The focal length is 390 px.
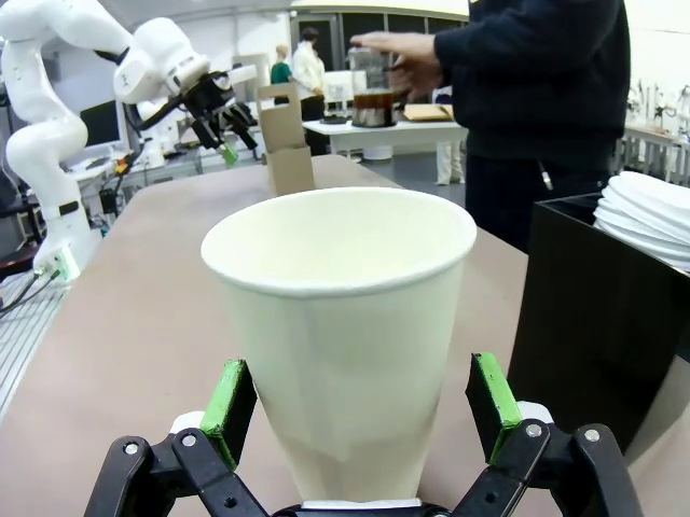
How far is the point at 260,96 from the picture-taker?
759 mm

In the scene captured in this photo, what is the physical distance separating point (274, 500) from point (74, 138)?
0.965 meters

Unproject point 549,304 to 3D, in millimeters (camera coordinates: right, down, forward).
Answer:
(119, 21, 208)

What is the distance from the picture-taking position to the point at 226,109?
0.709m

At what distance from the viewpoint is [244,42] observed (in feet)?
18.793

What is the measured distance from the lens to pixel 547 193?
0.569 metres

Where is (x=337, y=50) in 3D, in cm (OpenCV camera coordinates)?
(-12.3, -391.2, 634.2)

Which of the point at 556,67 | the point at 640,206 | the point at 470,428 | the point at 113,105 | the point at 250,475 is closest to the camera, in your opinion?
the point at 640,206

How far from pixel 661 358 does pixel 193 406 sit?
0.978 ft

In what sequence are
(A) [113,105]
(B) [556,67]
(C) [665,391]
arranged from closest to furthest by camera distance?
(C) [665,391], (B) [556,67], (A) [113,105]

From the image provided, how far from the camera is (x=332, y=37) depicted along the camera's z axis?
619.7cm

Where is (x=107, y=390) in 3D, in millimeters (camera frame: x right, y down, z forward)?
(-203, 105, 283)

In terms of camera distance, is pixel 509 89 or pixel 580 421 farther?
pixel 509 89

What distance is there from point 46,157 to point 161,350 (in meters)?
0.685

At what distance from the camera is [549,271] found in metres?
0.204

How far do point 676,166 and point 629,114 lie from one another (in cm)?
89.5

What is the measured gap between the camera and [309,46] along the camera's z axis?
4076 millimetres

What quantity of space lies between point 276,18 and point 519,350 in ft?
23.384

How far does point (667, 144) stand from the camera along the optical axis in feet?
10.331

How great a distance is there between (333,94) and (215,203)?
4.912 metres

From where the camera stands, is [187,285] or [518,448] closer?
[518,448]

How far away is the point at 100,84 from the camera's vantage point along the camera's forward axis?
5038mm

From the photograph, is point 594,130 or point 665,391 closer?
point 665,391
